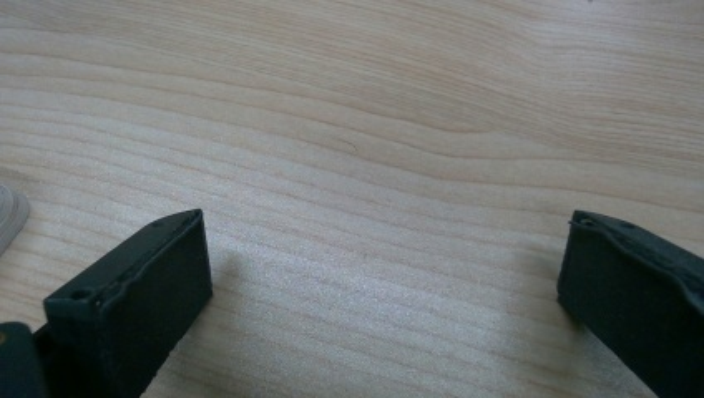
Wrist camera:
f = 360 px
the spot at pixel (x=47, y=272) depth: 10 cm.
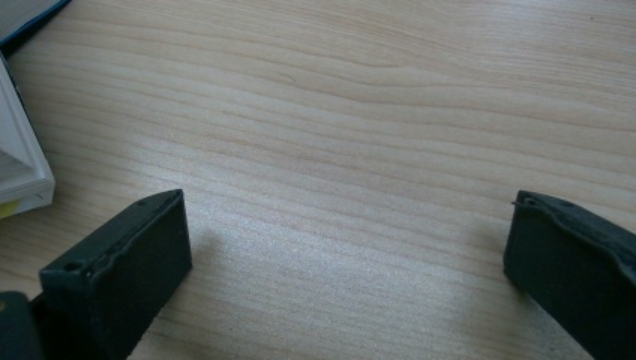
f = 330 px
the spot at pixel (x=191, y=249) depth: 10 cm.
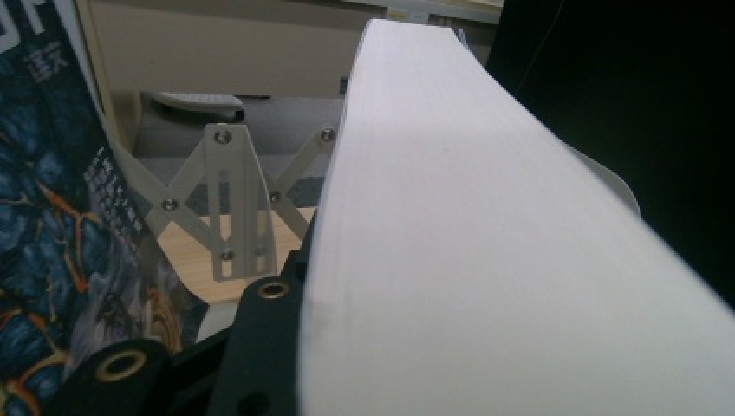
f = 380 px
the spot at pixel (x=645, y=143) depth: 113 cm.
